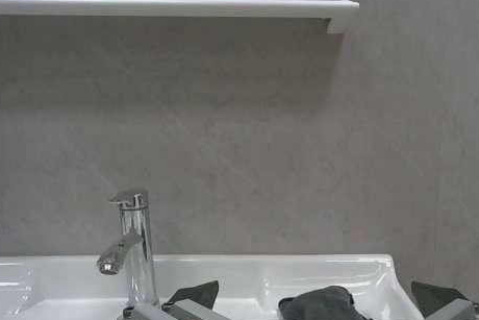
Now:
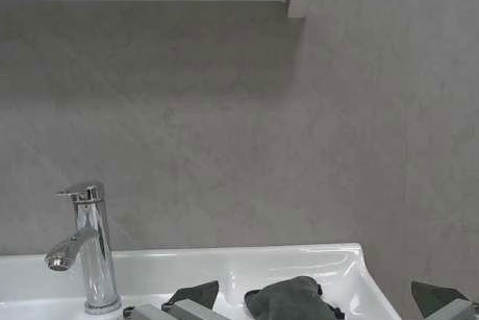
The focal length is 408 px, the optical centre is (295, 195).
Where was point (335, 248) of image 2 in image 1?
[367, 259]
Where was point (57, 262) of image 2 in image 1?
[108, 266]
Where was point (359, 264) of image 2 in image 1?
[390, 275]
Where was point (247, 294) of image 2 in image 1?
[281, 301]
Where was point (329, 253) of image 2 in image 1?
[361, 263]
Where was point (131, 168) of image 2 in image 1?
[172, 176]
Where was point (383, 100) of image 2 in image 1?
[418, 115]
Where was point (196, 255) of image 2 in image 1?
[232, 261]
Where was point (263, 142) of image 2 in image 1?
[300, 153]
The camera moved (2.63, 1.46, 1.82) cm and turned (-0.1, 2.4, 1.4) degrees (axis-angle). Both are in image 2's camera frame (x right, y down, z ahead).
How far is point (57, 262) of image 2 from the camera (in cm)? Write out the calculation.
In image 1: (108, 266)
Lens distortion: small
Corrected for the turn = (108, 266) rotated by (0.1, -2.4, -1.4) degrees = (89, 272)
Disparity in x = 89 - 57 = 32 px
Pixels from centre = 89 - 295 = -206 px
Depth = (focal length × move right - pixels from centre × move ahead) / disparity = (408 × 2.63 - (-206) × 1.82) / 32 = (1073.04 - (-374.92)) / 32 = 1447.96 / 32 = 45.2 cm
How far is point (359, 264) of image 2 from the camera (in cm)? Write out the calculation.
In image 1: (390, 275)
Lens distortion: small
Corrected for the turn = (390, 275) rotated by (0.1, -2.4, -1.4) degrees = (374, 271)
Disparity in x = 374 - 359 = 15 px
Pixels from centre = 374 - 295 = 79 px
Depth = (focal length × move right - pixels from centre × move ahead) / disparity = (408 × 2.63 - 79 × 1.82) / 15 = (1073.04 - 143.78) / 15 = 929.26 / 15 = 62.0 cm
